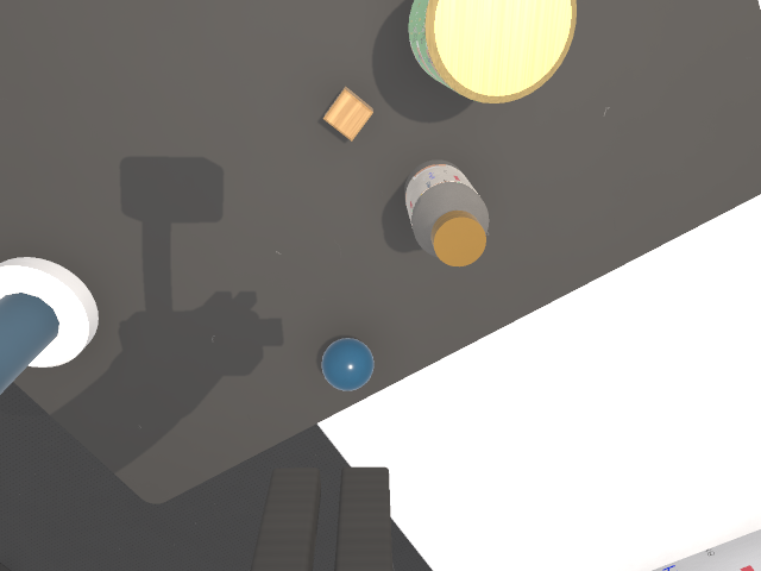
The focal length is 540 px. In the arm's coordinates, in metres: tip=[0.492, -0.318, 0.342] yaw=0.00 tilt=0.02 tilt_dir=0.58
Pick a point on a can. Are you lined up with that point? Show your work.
Can: pixel (491, 44)
Where the gripper would land: (351, 168)
Error right in the picture: about 0.072 m
Error up in the picture: about 0.084 m
Picture right, in the arm's axes = (cos(yaw), sin(yaw)) = (cos(0.00), sin(0.00)) = (1.000, 0.000)
Picture up, in the arm's axes = (-sin(yaw), cos(yaw)) = (0.000, 1.000)
Move = error right * picture right + error up * picture up = 0.072 * (1.000, 0.000) + 0.084 * (0.000, 1.000) = (0.072, 0.084) m
Target = tip + move = (0.492, -0.318) + (0.072, 0.084) = (0.564, -0.234) m
Distance to move = sqrt(0.072^2 + 0.084^2) = 0.111 m
Lined up (within 0.02 m)? 0.111 >= 0.02, so no
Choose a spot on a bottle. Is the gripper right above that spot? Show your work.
Bottle: pixel (446, 213)
Where the gripper would land: (351, 168)
Error right in the picture: about 0.056 m
Error up in the picture: about -0.005 m
Picture right, in the arm's axes = (cos(yaw), sin(yaw)) = (cos(0.00), sin(0.00)) = (1.000, 0.000)
Picture up, in the arm's axes = (-sin(yaw), cos(yaw)) = (0.000, 1.000)
Move = error right * picture right + error up * picture up = 0.056 * (1.000, 0.000) + (-0.005) * (0.000, 1.000) = (0.056, -0.005) m
Target = tip + move = (0.492, -0.318) + (0.056, -0.005) = (0.548, -0.323) m
Distance to move = sqrt(0.056^2 + (-0.005)^2) = 0.056 m
Lined up (within 0.02 m)? 0.056 >= 0.02, so no
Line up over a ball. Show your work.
Ball: pixel (347, 364)
Where the gripper would land: (351, 168)
Error right in the picture: about -0.006 m
Error up in the picture: about -0.145 m
Picture right, in the arm's axes = (cos(yaw), sin(yaw)) = (cos(0.00), sin(0.00)) = (1.000, 0.000)
Picture up, in the arm's axes = (-sin(yaw), cos(yaw)) = (0.000, 1.000)
Move = error right * picture right + error up * picture up = -0.006 * (1.000, 0.000) + (-0.145) * (0.000, 1.000) = (-0.006, -0.145) m
Target = tip + move = (0.492, -0.318) + (-0.006, -0.145) = (0.486, -0.463) m
Distance to move = sqrt((-0.006)^2 + (-0.145)^2) = 0.145 m
Lined up already (within 0.02 m)? 0.145 >= 0.02, so no
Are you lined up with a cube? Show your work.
Cube: pixel (348, 113)
Where the gripper would land: (351, 168)
Error right in the picture: about -0.001 m
Error up in the picture: about 0.041 m
Picture right, in the arm's axes = (cos(yaw), sin(yaw)) = (cos(0.00), sin(0.00)) = (1.000, 0.000)
Picture up, in the arm's axes = (-sin(yaw), cos(yaw)) = (0.000, 1.000)
Move = error right * picture right + error up * picture up = -0.001 * (1.000, 0.000) + 0.041 * (0.000, 1.000) = (-0.001, 0.041) m
Target = tip + move = (0.492, -0.318) + (-0.001, 0.041) = (0.491, -0.277) m
Distance to move = sqrt((-0.001)^2 + 0.041^2) = 0.041 m
Lined up (within 0.02 m)? 0.041 >= 0.02, so no
